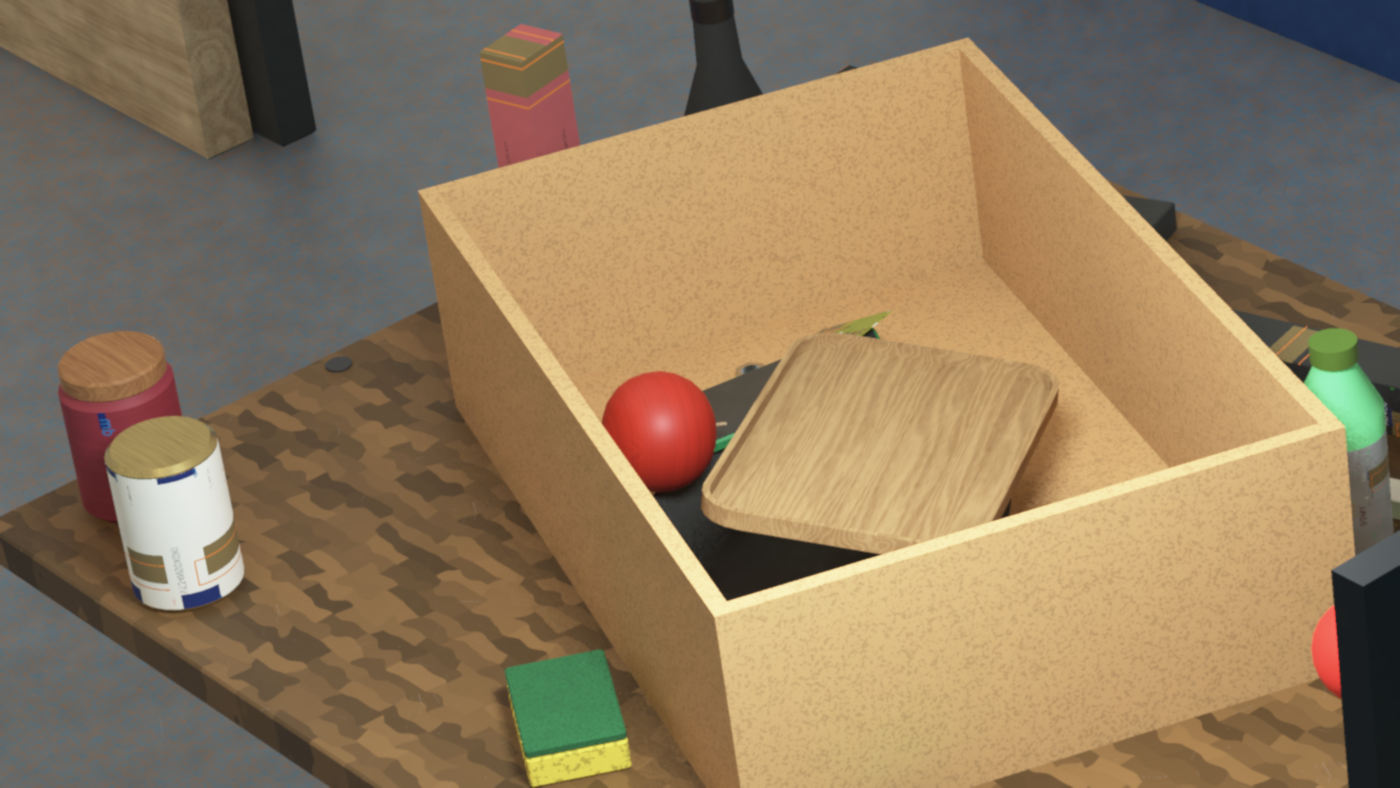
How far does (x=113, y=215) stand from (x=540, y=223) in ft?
7.024

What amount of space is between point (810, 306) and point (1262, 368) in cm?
53.8

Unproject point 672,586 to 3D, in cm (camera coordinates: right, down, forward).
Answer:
(-1.6, 11.4, 310.7)

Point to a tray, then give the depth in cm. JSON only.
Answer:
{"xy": [880, 444], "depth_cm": 330.1}

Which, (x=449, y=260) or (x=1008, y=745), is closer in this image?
(x=1008, y=745)

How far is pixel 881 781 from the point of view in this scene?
311.5 centimetres

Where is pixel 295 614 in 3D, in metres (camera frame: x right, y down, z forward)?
(-0.262, 0.143, 3.404)

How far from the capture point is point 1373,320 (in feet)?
11.644

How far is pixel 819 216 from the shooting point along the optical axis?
3623mm

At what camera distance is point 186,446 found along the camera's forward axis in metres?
3.388

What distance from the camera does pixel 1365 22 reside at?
5507mm

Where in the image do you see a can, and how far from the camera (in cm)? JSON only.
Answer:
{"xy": [174, 514], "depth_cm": 338.2}

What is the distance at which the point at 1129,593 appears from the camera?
3114mm

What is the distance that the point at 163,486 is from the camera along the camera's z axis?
3.371 m

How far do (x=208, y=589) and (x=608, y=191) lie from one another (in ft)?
1.300

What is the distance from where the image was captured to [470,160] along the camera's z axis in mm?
5630

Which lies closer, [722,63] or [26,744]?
[722,63]

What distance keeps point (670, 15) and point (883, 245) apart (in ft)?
7.373

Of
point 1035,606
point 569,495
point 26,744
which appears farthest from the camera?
point 26,744
